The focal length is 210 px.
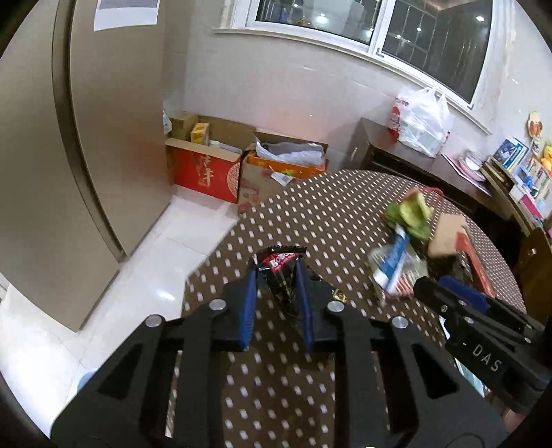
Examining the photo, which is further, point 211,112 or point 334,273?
point 211,112

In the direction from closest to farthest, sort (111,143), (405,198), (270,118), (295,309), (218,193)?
1. (295,309)
2. (405,198)
3. (111,143)
4. (270,118)
5. (218,193)

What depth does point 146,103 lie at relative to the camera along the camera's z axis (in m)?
0.623

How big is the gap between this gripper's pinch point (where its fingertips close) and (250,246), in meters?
0.053

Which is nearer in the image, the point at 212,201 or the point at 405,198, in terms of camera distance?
the point at 405,198

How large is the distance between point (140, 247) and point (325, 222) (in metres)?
0.959

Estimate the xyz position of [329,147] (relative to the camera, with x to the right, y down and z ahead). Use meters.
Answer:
(0.271, -0.344, 1.057)

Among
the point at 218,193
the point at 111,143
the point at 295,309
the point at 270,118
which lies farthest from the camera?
the point at 218,193

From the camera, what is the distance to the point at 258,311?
138 mm

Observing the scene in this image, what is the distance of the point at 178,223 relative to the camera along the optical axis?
1011 millimetres

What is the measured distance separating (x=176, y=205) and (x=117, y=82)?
0.767 meters

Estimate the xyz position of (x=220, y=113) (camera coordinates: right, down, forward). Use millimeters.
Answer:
(-316, -562, 1074)

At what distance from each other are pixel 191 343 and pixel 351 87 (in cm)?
106.8

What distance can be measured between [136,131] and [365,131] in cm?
86.9

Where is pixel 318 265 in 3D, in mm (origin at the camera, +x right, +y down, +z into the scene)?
(35, 45, 176)

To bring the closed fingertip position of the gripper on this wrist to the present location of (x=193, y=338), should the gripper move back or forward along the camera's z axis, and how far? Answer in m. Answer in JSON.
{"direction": "back", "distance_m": 0.072}

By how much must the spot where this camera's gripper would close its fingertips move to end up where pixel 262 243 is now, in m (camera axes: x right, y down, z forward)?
(-0.012, -0.008, 0.053)

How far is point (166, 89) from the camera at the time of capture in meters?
1.015

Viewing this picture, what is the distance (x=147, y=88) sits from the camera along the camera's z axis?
0.582m

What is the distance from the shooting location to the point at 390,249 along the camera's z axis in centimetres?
19.2

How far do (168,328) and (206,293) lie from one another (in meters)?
0.075

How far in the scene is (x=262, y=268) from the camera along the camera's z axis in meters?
0.113

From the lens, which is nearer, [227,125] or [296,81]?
[296,81]

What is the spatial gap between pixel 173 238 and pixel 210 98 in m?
0.781

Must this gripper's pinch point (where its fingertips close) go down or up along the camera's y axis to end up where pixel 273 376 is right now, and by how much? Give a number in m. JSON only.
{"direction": "down", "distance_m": 0.067}

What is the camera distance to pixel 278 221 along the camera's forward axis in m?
0.204

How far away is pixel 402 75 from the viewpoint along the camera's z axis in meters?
0.707
